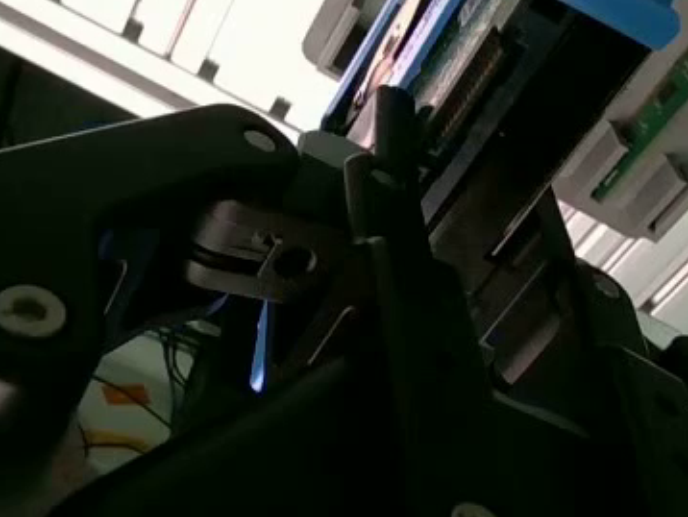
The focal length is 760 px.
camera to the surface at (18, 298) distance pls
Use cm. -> 7.4
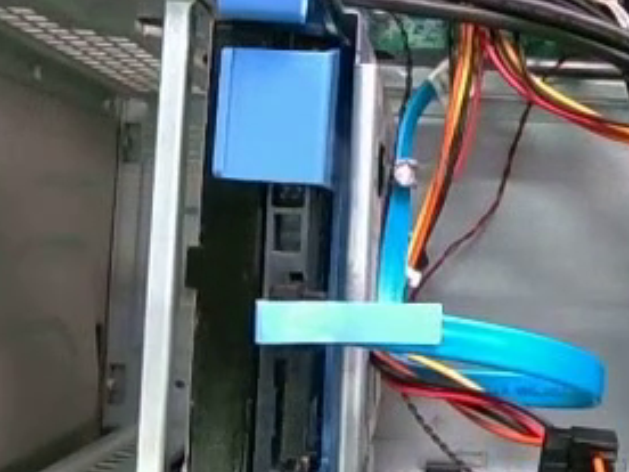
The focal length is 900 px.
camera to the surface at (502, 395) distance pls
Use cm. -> 21.4
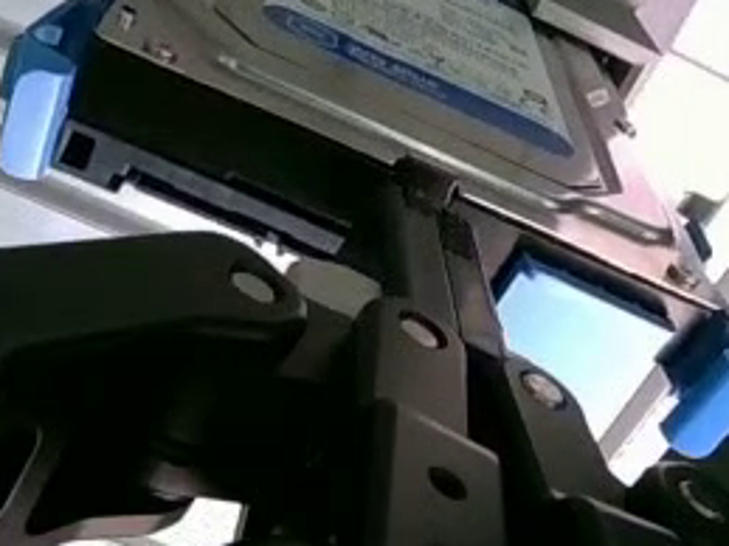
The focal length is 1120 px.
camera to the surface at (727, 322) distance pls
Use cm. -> 17.3
